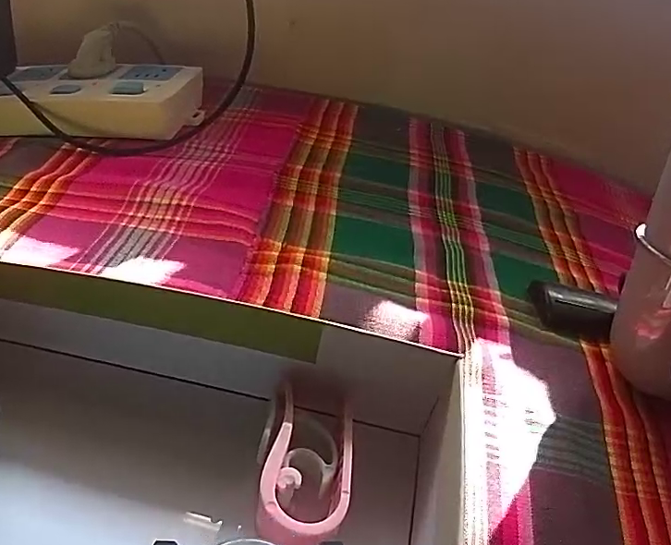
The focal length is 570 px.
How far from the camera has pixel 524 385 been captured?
0.197 metres

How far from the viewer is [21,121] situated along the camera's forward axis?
0.988ft

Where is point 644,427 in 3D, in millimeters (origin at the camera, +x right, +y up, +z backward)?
(123, -51, -194)

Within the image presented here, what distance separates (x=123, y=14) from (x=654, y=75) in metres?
0.389

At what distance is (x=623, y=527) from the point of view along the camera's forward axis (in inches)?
6.08

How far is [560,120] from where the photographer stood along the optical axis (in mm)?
396

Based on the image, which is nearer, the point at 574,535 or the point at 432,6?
the point at 574,535

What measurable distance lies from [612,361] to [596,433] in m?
0.047

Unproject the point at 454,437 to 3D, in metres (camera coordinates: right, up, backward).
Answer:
(0.029, -0.038, -0.129)

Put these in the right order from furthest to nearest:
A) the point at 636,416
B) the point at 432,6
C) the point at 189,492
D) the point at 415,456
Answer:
the point at 432,6, the point at 636,416, the point at 415,456, the point at 189,492

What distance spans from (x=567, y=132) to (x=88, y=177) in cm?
33.2

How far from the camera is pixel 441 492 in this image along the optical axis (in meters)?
0.126

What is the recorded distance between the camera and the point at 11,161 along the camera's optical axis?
277 millimetres

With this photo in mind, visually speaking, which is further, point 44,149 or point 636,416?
point 44,149

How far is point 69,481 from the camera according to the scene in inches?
5.14

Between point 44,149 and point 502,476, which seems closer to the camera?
point 502,476

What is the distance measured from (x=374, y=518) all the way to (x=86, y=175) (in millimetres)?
220

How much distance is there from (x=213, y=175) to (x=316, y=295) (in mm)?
107

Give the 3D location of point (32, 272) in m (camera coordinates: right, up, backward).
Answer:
(-0.086, 0.004, -0.148)

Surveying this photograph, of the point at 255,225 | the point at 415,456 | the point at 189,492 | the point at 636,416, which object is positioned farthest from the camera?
the point at 255,225

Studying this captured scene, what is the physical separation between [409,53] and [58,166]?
24.9 cm

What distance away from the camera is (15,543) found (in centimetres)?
11.3

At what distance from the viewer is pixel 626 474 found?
0.567 feet
